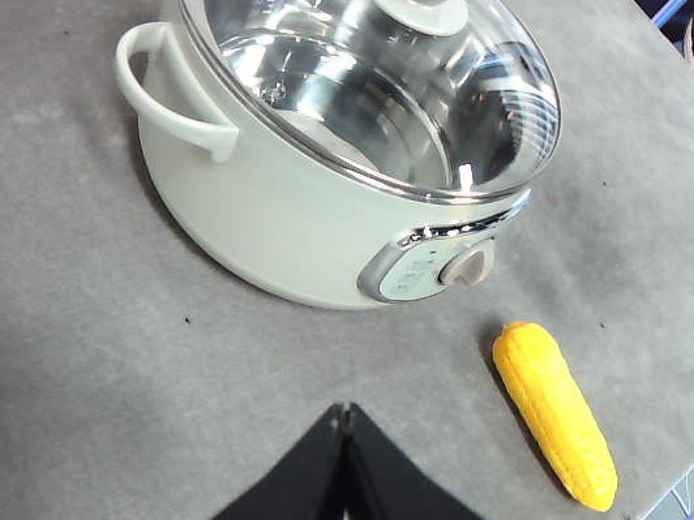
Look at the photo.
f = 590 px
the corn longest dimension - 13.9 centimeters
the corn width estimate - 4.4 centimeters
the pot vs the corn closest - the pot
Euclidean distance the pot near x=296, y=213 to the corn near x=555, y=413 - 22.7 centimeters
